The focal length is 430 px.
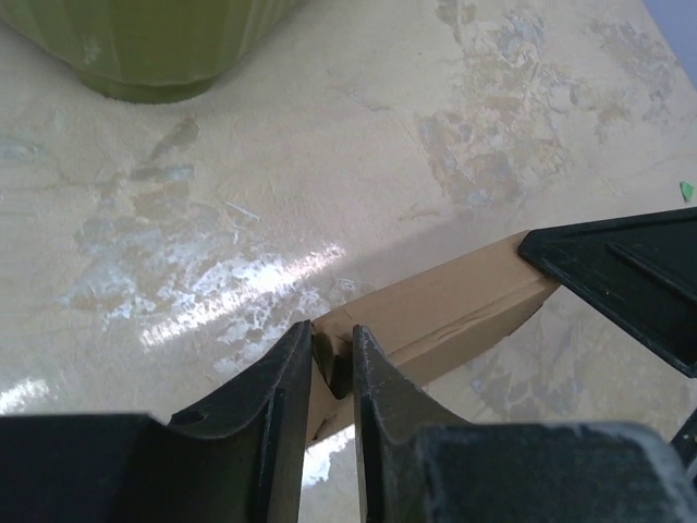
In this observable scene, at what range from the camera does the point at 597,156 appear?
1.211ft

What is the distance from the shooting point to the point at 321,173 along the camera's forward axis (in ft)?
0.846

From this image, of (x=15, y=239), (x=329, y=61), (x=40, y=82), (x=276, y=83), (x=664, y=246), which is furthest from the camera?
(x=329, y=61)

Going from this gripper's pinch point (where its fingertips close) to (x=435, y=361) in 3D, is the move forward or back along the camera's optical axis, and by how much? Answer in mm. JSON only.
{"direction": "forward", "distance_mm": 37}

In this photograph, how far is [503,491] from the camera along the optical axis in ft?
0.098

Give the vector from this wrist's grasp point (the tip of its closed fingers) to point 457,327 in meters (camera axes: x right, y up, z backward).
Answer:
(0.049, 0.000, -0.020)

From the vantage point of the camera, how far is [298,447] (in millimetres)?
101

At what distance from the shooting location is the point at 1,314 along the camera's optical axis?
0.590ft

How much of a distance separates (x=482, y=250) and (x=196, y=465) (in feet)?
0.547

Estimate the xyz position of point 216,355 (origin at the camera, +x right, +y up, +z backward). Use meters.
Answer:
(-0.069, -0.045, -0.208)

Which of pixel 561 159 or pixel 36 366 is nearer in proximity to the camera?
pixel 36 366

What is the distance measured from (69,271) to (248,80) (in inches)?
5.79

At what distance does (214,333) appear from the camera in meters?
0.211

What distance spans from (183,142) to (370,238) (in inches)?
4.66

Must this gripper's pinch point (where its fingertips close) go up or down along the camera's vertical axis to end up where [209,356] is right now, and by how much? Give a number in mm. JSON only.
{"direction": "down", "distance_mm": 20}

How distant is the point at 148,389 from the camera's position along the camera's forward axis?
193 mm

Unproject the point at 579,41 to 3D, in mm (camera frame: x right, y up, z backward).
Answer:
(217, 216, -406)

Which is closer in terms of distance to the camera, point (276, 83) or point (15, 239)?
point (15, 239)

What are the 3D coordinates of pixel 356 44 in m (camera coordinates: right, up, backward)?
(0.001, 0.155, -0.296)

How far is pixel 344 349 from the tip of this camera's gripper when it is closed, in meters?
0.008

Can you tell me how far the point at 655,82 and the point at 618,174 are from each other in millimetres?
155

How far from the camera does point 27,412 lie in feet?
0.577

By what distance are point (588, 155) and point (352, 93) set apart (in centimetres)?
22.1

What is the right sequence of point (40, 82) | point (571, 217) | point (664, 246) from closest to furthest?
1. point (664, 246)
2. point (40, 82)
3. point (571, 217)

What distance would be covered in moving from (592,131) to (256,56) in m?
0.297

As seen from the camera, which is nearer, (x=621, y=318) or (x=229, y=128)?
(x=621, y=318)

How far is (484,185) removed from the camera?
0.307 metres
